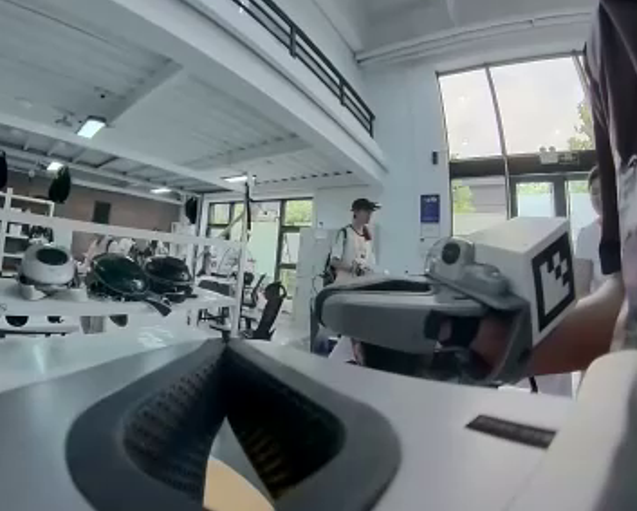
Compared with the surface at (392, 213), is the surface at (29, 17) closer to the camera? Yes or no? yes
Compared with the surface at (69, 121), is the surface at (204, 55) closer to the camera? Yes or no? yes
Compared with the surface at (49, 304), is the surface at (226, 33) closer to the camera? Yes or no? no
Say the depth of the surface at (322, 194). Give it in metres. Maybe 5.07 m.
